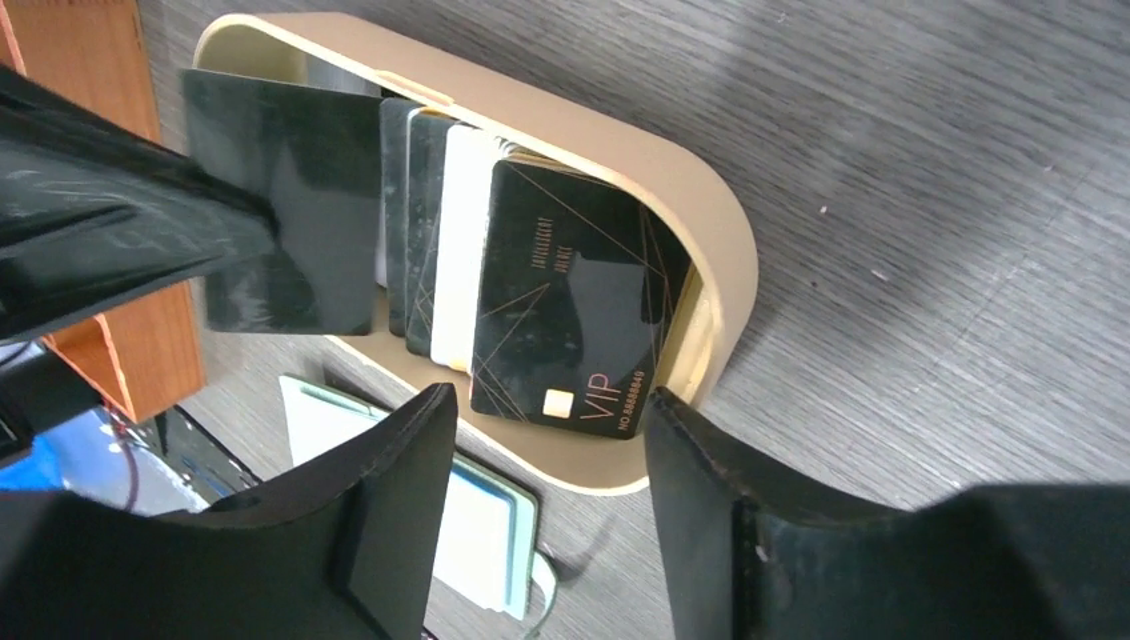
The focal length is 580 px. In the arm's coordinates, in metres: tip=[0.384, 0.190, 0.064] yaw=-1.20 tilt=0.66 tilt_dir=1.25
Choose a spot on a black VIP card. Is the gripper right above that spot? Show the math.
Black VIP card: pixel (586, 263)
Where the gripper would land: (591, 355)
Error right in the picture ≈ -0.001 m
Error up in the picture ≈ 0.028 m
Picture right, in the arm's axes = (cos(yaw), sin(yaw)) = (cos(-1.20), sin(-1.20)) = (0.362, -0.932)
Picture up, in the arm's axes = (-sin(yaw), cos(yaw)) = (0.932, 0.362)
Move = error right · picture right + error up · picture up = -0.001 · (0.362, -0.932) + 0.028 · (0.932, 0.362) = (0.026, 0.011) m
New position = tip + move = (0.384, 0.190) + (0.026, 0.011) = (0.410, 0.201) m
Length of the move = √(0.026² + 0.011²) = 0.028 m
Lined up (within 0.02 m)? 0.028 ≥ 0.02, so no
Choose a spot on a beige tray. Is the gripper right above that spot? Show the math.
Beige tray: pixel (252, 46)
Where the gripper would land: (591, 355)
Error right in the picture ≈ -0.122 m
Error up in the picture ≈ 0.081 m
Picture right, in the arm's axes = (cos(yaw), sin(yaw)) = (cos(-1.20), sin(-1.20)) = (0.362, -0.932)
Picture up, in the arm's axes = (-sin(yaw), cos(yaw)) = (0.932, 0.362)
Move = error right · picture right + error up · picture up = -0.122 · (0.362, -0.932) + 0.081 · (0.932, 0.362) = (0.031, 0.143) m
New position = tip + move = (0.384, 0.190) + (0.031, 0.143) = (0.415, 0.333) m
Length of the move = √(0.031² + 0.143²) = 0.146 m
Lined up (within 0.02 m)? 0.146 ≥ 0.02, so no
